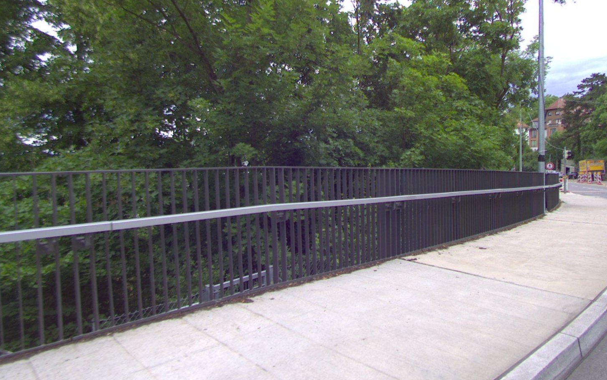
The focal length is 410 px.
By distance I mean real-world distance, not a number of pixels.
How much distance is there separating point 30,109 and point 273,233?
10.00m

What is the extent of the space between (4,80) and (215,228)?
39.8 ft

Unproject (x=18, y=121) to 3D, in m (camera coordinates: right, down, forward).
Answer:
(-9.00, -2.10, 13.12)

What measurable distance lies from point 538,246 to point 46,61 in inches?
416

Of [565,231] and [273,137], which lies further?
[565,231]

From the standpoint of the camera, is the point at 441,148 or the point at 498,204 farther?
the point at 441,148

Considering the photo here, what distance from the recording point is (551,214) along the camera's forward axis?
1255 cm

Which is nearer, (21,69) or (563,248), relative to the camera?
(563,248)

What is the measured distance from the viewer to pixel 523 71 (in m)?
18.1

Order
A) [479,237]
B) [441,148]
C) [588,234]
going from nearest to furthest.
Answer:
1. [479,237]
2. [588,234]
3. [441,148]

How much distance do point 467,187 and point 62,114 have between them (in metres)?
12.4

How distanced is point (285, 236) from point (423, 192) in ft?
10.3

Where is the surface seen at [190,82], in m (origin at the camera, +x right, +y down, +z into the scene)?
(-2.63, -2.41, 9.56)

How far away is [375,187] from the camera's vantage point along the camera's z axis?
5794mm

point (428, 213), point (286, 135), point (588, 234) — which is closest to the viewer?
point (428, 213)

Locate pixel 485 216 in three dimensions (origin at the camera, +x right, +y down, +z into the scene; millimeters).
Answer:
(3803, 521, 8599)

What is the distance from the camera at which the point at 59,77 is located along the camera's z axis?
9314 millimetres

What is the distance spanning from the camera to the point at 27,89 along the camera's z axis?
509 inches

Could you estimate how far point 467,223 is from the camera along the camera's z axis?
7931 mm

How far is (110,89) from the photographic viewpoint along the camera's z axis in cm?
734

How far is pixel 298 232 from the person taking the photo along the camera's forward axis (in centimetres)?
815

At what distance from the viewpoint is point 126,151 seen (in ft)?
23.1

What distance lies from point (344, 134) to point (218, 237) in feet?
16.7
